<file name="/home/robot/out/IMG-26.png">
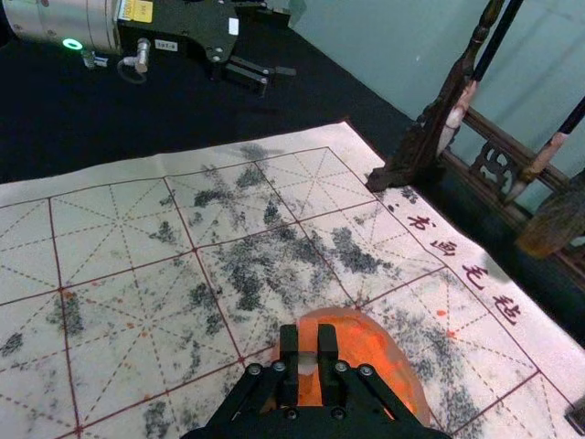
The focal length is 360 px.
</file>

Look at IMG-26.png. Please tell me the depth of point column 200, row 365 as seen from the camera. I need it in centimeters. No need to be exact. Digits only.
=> 23
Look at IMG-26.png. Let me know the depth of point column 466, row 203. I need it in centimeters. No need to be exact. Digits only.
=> 39
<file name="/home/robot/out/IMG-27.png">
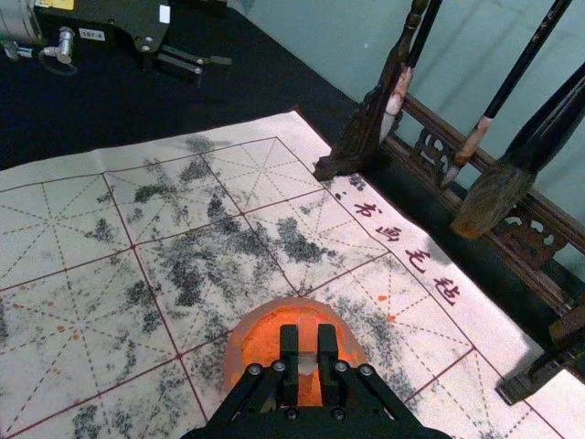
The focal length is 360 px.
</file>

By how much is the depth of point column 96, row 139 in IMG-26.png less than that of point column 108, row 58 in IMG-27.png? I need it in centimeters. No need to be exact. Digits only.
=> 12
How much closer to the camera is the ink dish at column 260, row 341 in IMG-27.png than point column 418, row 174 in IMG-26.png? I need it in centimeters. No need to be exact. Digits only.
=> 16
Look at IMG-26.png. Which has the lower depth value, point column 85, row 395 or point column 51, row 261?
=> point column 85, row 395
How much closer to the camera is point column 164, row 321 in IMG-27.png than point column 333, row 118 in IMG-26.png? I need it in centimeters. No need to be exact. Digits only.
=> 23
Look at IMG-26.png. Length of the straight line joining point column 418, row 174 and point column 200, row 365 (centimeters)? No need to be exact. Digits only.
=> 29
